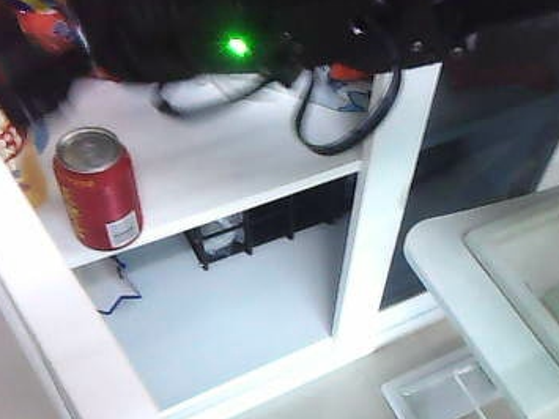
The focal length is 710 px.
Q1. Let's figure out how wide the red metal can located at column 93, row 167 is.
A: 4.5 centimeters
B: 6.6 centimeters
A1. B

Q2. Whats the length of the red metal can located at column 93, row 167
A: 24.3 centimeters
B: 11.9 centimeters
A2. B

